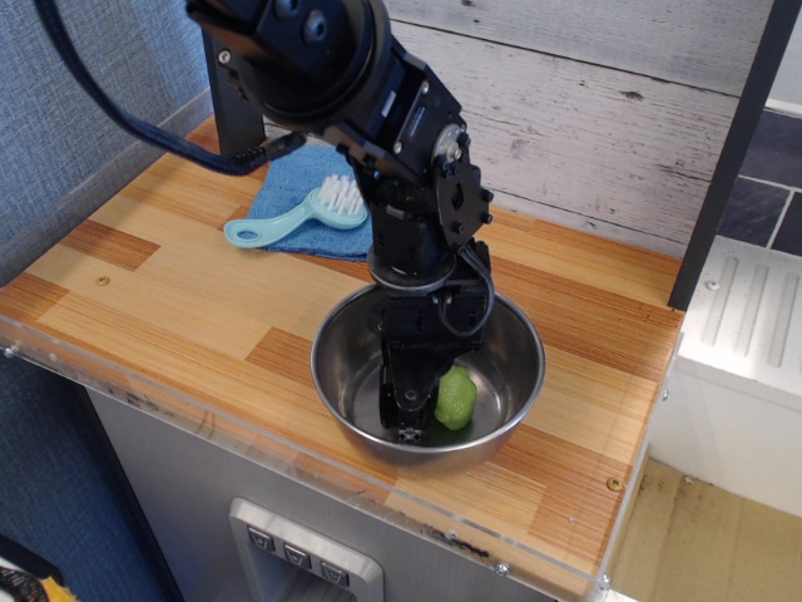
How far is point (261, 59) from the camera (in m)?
0.21
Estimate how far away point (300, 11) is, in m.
0.19
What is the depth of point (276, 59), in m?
0.20
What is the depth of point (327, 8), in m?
0.20
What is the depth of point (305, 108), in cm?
21.7
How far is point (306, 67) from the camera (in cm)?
20.1
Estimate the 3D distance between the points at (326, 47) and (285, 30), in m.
0.02
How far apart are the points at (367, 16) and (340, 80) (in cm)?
1.9
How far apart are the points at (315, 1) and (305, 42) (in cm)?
1.0
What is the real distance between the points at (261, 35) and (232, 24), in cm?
1.0
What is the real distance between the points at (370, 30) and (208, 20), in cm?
4.3
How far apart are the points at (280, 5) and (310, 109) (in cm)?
3.8
